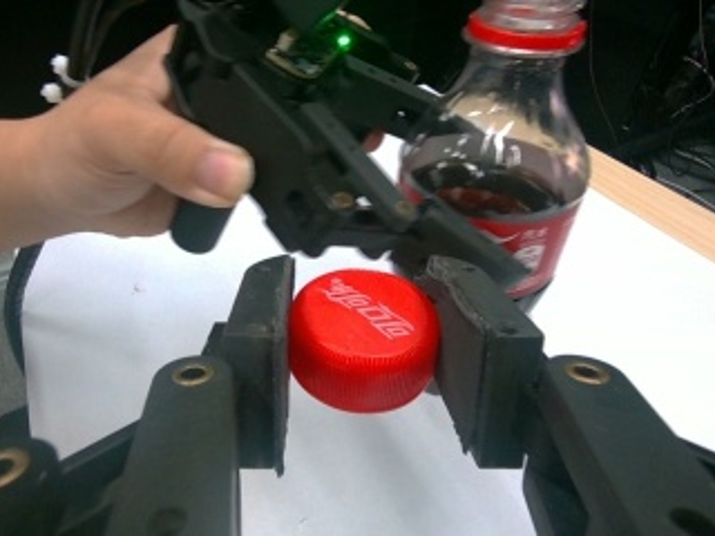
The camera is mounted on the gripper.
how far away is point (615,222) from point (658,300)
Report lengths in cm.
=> 9.6 centimetres
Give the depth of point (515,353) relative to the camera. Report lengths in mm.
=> 74 millimetres
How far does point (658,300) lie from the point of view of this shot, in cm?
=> 38.5 centimetres
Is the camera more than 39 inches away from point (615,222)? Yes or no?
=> no
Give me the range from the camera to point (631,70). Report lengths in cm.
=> 154.9 centimetres
